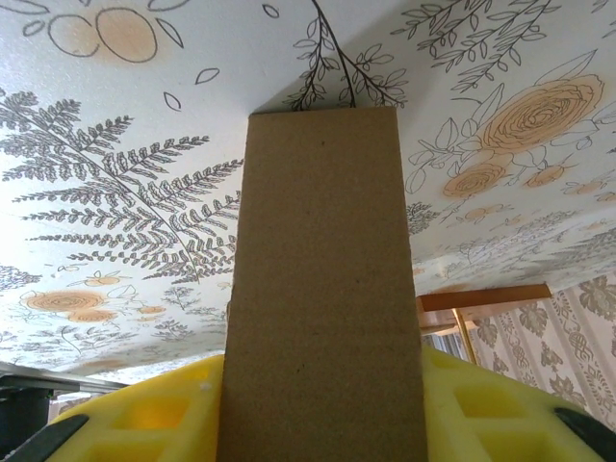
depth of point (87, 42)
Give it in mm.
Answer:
~76 mm
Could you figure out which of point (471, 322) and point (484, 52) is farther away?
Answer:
point (471, 322)
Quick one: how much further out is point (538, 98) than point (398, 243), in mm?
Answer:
~37 mm
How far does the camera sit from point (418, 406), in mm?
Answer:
~71 mm
